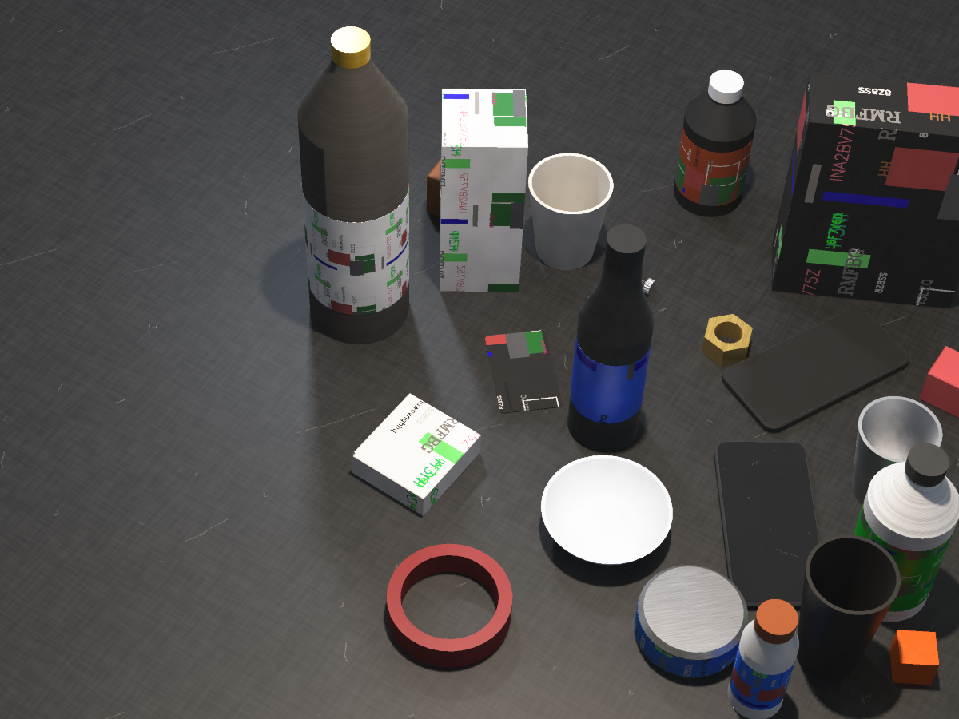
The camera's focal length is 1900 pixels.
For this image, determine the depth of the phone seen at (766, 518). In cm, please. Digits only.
154

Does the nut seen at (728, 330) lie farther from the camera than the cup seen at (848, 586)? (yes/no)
Yes.

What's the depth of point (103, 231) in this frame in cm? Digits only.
173

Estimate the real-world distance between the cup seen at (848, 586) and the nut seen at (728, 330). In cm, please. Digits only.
30

